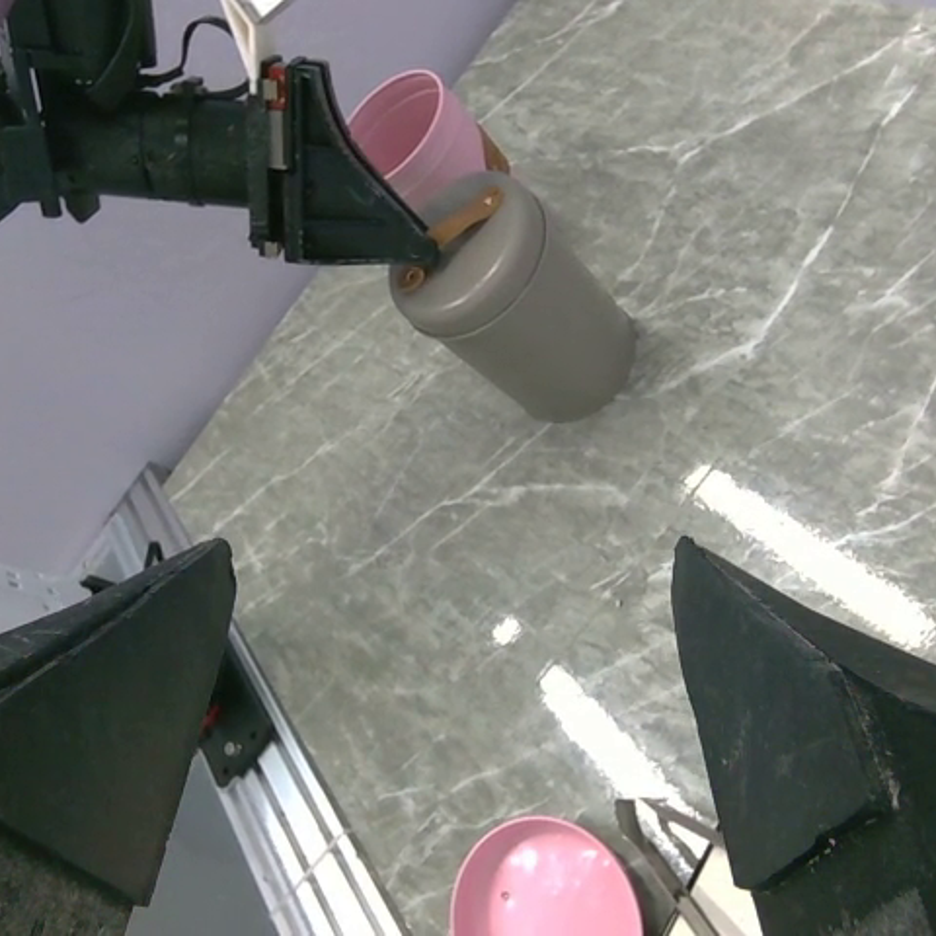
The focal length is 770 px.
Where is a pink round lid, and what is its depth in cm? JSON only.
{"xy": [541, 876], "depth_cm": 45.3}
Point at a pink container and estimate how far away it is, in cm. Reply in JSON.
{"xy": [441, 141], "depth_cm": 53.4}
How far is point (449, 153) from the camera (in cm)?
54.2
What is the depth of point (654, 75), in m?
0.643
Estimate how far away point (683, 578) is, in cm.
14.0
